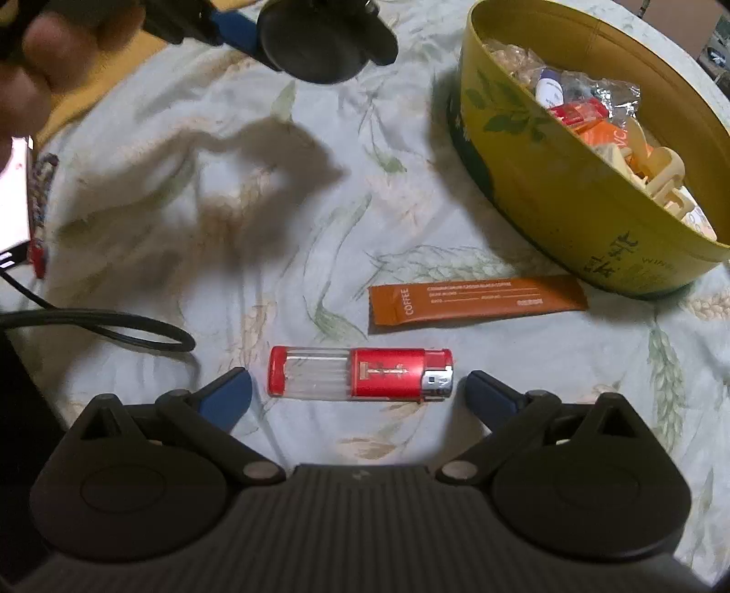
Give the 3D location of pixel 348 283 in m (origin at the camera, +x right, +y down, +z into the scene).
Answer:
(-0.006, -0.004, 0.179)

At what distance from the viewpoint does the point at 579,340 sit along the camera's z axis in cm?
16.4

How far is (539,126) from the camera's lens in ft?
0.438

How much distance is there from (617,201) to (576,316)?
0.075 m

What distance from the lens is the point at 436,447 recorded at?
5.76 inches

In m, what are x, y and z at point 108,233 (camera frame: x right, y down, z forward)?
(-0.172, -0.039, 0.182)

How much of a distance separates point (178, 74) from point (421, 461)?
0.350 metres

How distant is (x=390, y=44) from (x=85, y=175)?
25.2 centimetres

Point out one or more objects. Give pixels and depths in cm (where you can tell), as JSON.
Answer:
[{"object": "red-and-clear lighter", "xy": [361, 374]}, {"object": "orange coffee sachet", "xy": [477, 304], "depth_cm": 16.8}]

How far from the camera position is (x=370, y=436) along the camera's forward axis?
0.148 metres

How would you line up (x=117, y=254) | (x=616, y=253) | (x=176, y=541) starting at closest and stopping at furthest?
(x=176, y=541) < (x=616, y=253) < (x=117, y=254)

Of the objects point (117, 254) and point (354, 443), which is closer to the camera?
point (354, 443)

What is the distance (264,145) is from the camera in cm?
20.8

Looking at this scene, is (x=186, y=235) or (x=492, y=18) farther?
(x=492, y=18)

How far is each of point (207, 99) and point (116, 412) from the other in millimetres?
260

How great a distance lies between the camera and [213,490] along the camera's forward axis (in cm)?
4.8

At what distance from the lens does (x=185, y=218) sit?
18.8 cm

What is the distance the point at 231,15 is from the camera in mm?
122
